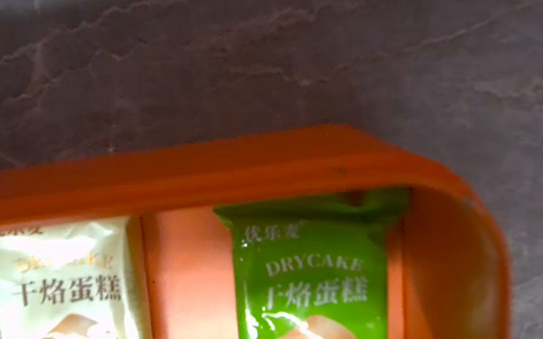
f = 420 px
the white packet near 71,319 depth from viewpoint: 113 millimeters
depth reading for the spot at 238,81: 123 millimeters
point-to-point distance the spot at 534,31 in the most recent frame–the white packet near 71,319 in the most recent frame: 151 millimeters
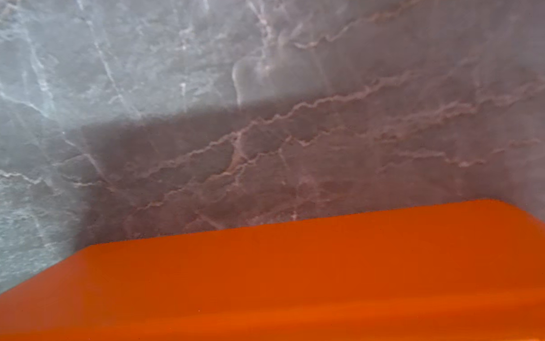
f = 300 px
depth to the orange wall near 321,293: 62 millimeters
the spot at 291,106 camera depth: 102 millimeters
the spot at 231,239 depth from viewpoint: 104 millimeters
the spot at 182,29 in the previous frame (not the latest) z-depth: 120 millimeters
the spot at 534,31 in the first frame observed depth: 126 millimeters
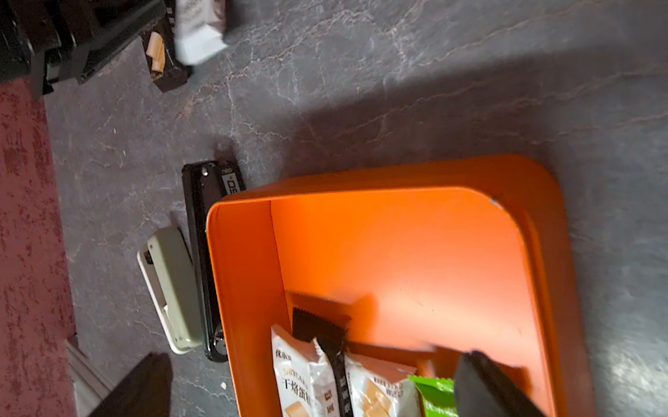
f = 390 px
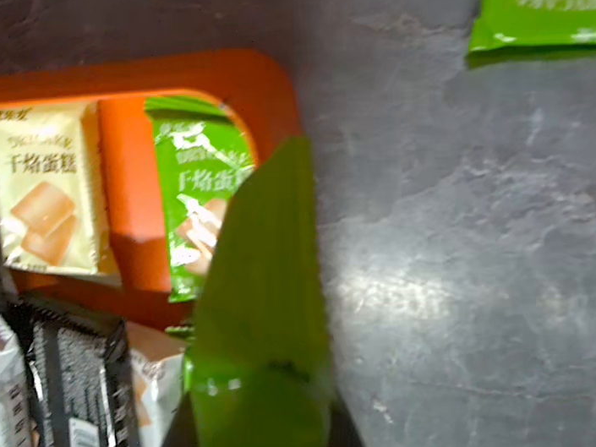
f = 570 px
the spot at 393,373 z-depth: 244 millimeters
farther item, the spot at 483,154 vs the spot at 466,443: the spot at 466,443
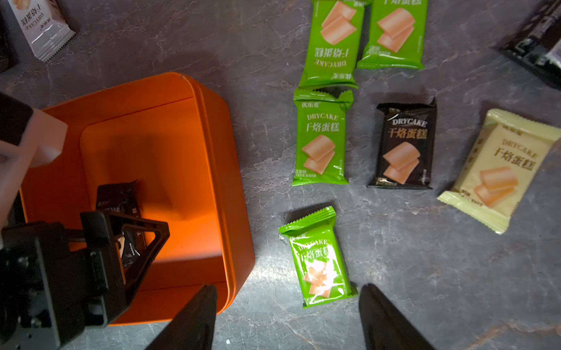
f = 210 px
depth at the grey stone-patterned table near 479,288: 189 millimeters
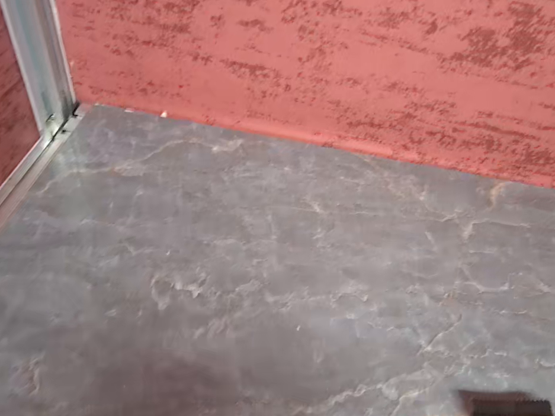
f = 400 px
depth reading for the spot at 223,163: 389 millimeters
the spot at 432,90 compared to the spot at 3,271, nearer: the spot at 3,271
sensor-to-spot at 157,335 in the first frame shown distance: 132 millimeters
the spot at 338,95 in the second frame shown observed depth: 98 millimeters
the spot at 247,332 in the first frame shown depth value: 119 millimeters
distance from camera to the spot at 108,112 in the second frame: 118 millimeters
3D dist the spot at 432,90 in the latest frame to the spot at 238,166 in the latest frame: 203 millimeters
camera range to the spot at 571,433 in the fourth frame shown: 241 millimeters
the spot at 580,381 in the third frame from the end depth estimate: 232 millimeters
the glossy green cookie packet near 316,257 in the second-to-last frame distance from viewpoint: 198 millimeters
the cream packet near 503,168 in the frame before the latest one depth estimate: 168 millimeters
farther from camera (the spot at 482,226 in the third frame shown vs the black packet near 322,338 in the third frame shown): the black packet near 322,338 in the third frame shown
